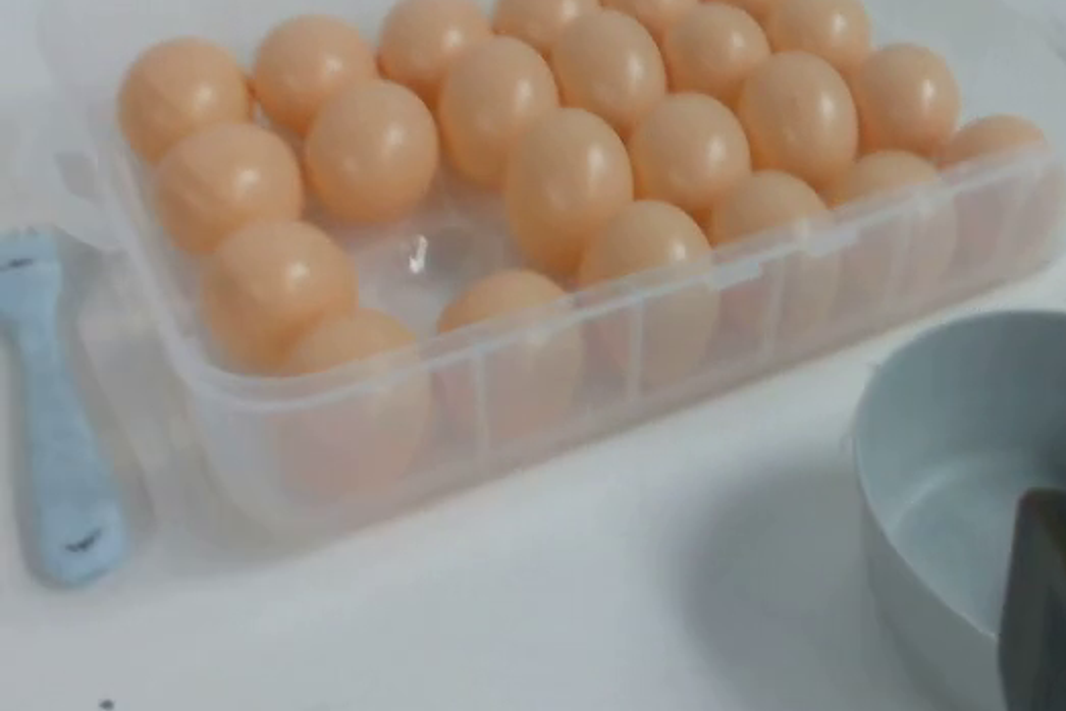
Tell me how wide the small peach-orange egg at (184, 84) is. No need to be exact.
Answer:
My estimate is 5 cm.
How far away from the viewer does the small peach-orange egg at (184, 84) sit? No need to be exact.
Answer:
Depth: 42 cm.
